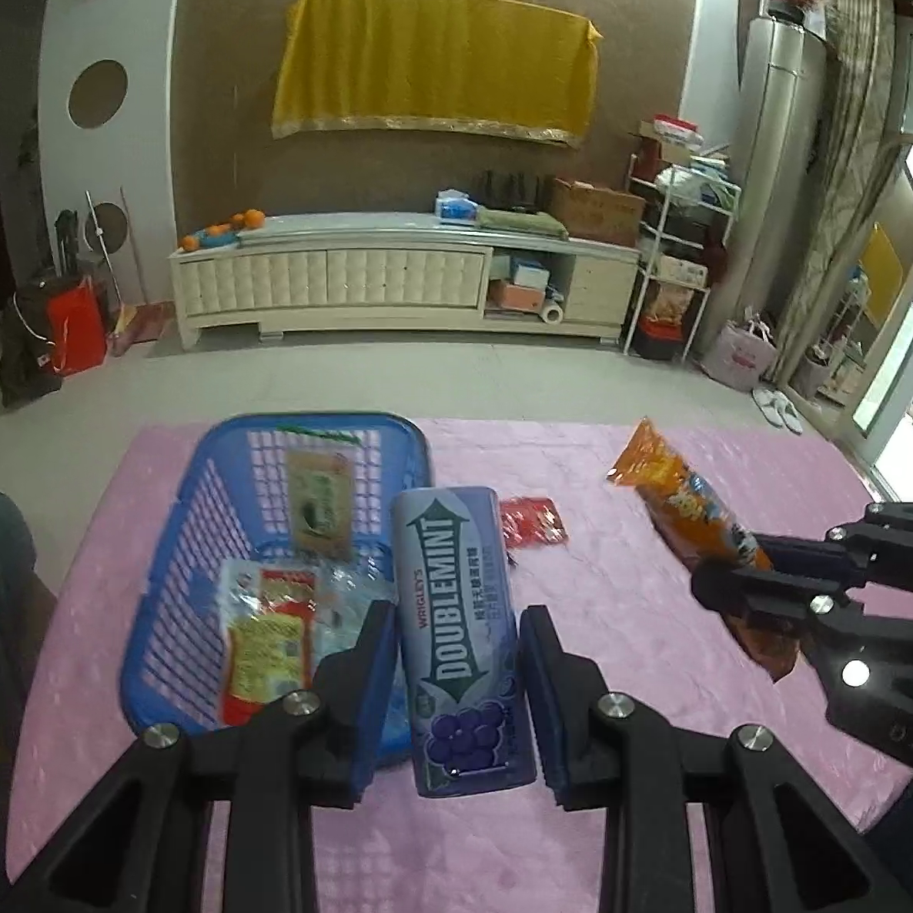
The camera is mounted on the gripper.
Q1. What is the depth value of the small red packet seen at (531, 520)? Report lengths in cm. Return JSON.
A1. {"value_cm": 47.0}

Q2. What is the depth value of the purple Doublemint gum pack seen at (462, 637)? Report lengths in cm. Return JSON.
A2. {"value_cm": 10.0}

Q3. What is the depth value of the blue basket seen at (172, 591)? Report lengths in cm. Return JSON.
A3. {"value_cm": 25.1}

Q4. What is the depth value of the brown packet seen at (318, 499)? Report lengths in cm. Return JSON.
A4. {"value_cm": 37.7}

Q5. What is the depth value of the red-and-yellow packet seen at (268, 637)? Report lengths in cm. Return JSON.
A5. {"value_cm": 32.6}

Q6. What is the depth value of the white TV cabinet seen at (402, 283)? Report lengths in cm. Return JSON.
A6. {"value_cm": 151.3}

